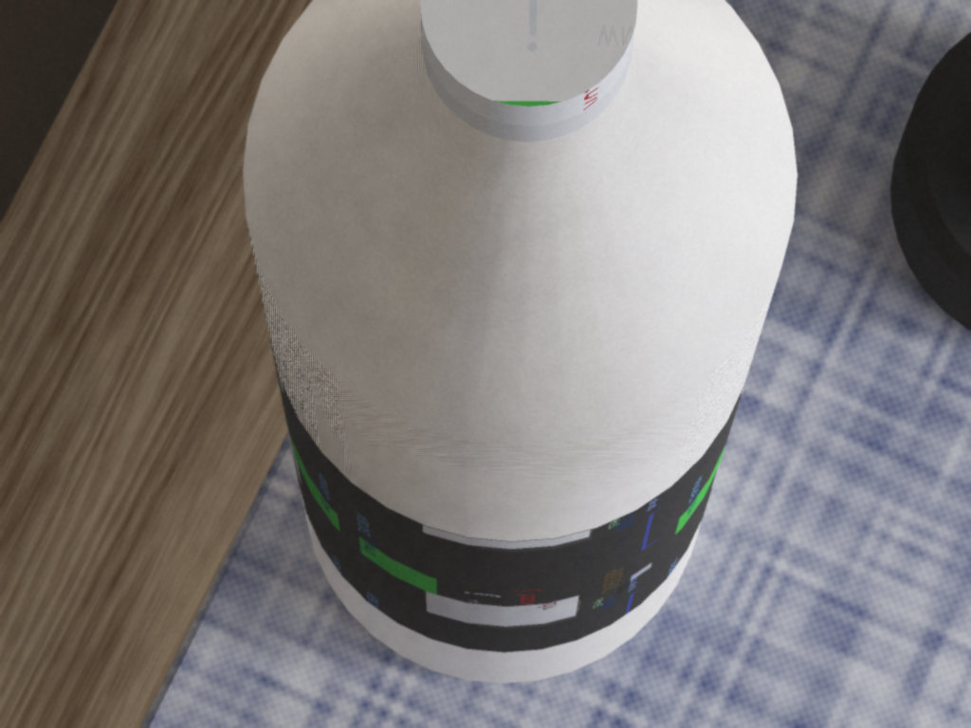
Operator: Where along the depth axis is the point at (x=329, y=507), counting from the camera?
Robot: 69.4 cm
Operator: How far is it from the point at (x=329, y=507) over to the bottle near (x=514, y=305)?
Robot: 15.7 cm
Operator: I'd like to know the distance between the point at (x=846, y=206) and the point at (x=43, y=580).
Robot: 65.8 cm
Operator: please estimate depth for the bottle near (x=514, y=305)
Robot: 54.5 cm
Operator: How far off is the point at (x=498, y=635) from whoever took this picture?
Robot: 73.6 cm
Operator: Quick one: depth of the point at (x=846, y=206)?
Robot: 82.1 cm
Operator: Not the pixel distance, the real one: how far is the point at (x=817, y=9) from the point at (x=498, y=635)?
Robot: 18.2 cm
